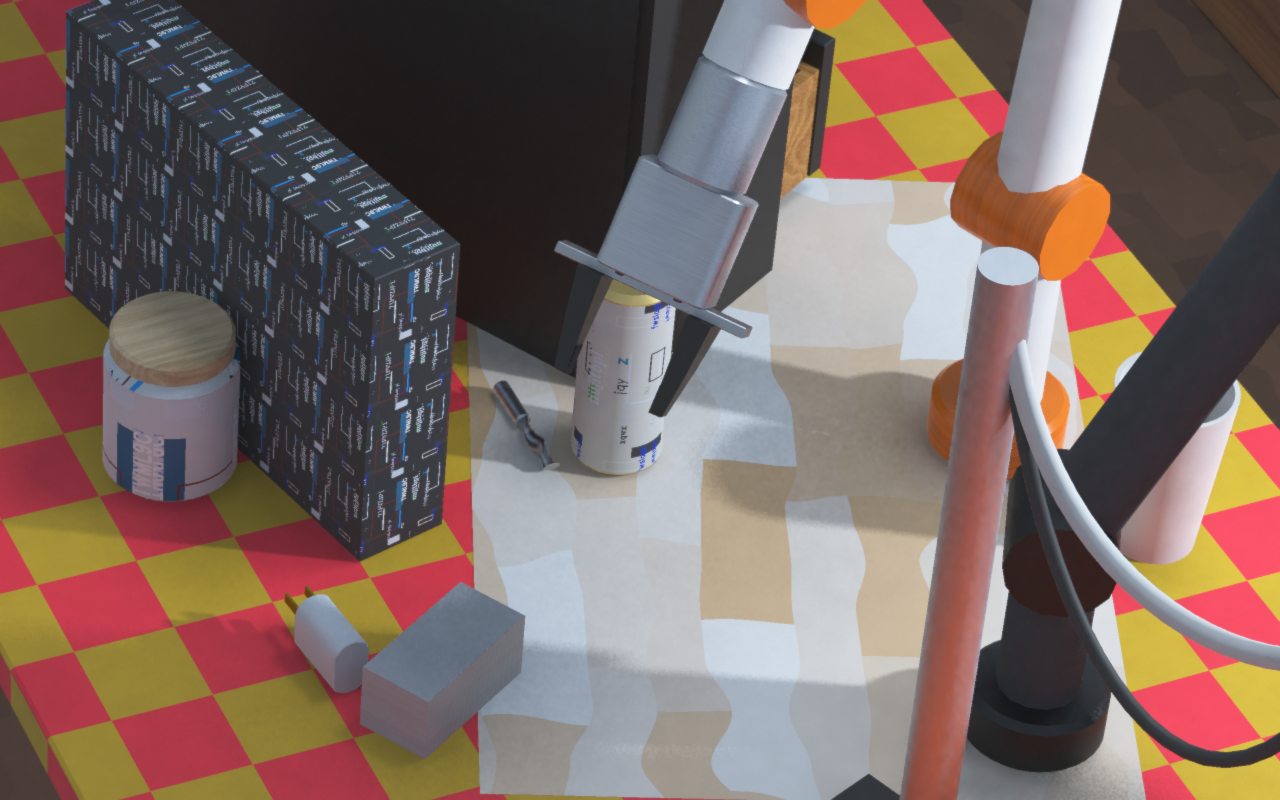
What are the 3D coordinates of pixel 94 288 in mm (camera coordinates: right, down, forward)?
(-323, -66, 3117)

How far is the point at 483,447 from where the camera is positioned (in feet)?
10.05

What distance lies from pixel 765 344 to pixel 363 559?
31.7 centimetres

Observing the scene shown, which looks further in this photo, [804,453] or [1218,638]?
[804,453]

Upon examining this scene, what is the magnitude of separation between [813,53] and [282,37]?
1.075ft

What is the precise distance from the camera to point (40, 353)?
310.0cm

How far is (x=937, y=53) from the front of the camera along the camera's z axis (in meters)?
3.40

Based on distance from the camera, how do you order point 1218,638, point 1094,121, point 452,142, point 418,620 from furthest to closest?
point 1094,121 > point 452,142 > point 418,620 > point 1218,638

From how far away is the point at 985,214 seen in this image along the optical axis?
297.7cm

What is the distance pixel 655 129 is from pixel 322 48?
232 mm

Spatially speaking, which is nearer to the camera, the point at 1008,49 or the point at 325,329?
the point at 325,329

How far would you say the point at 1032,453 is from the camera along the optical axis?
2587mm

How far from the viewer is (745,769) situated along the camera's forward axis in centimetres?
287.1

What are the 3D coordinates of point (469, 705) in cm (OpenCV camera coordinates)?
(-9.3, 16.7, 287.7)

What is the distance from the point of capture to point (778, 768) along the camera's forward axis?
287.3 cm

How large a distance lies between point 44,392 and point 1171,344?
71.7cm

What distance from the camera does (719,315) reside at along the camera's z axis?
8.937ft
